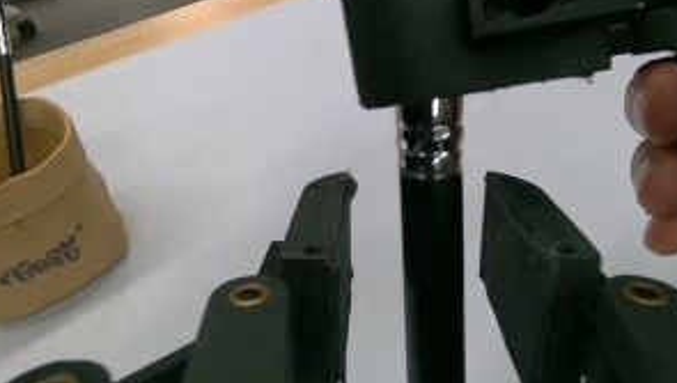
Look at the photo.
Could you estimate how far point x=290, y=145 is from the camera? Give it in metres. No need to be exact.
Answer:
0.33 m
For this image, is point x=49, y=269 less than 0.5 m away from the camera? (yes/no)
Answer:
yes
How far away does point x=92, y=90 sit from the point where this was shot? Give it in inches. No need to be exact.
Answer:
15 in
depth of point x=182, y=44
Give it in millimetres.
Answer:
429 mm
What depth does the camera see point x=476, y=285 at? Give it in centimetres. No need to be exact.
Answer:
25 cm
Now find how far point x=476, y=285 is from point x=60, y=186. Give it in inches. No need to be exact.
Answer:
8 in
